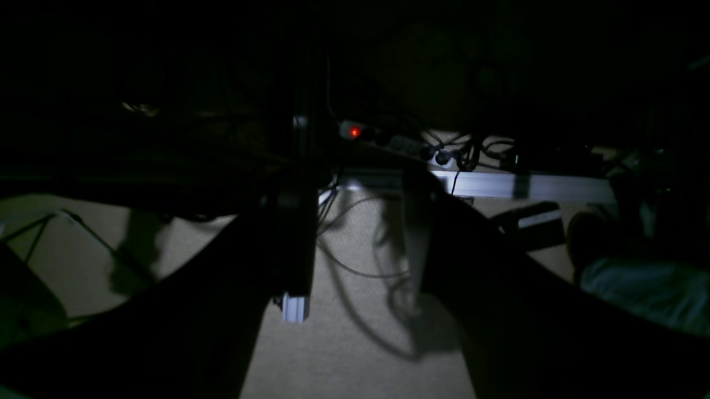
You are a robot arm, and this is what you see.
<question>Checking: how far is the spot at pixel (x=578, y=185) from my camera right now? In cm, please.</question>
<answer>63.0 cm</answer>
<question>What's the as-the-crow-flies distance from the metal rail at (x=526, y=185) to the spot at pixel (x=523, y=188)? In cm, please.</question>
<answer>0.9 cm</answer>
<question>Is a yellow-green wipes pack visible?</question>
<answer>no</answer>
